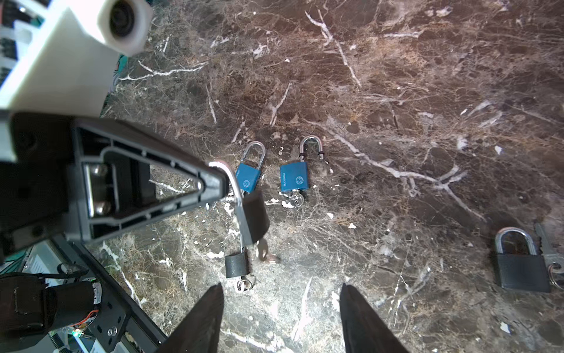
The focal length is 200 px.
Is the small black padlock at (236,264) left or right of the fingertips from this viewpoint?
left
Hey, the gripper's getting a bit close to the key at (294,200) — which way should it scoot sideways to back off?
left
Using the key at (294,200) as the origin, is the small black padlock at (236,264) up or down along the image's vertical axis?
down
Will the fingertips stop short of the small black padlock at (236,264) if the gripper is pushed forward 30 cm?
no
